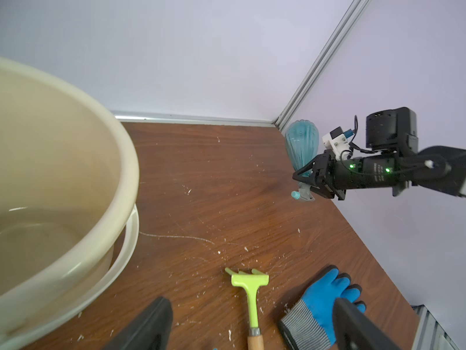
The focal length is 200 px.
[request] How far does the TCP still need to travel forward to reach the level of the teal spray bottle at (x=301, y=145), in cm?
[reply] About 39.9 centimeters
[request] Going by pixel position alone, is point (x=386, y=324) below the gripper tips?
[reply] Yes
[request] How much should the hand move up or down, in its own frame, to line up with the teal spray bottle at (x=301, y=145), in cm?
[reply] 3.9 centimeters down
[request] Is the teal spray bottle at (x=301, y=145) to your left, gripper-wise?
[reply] No
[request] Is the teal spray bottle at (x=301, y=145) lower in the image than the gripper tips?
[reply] No
